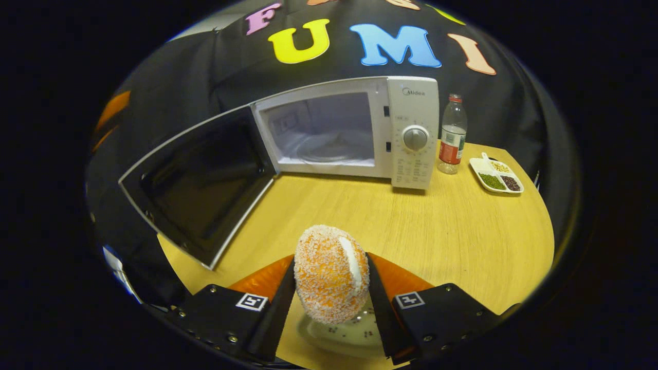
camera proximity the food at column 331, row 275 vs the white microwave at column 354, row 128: the food
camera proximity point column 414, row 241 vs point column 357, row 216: point column 414, row 241
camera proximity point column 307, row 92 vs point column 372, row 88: point column 372, row 88
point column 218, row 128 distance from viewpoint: 254 millimeters
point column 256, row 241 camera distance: 275 millimeters
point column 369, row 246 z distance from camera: 236 millimeters
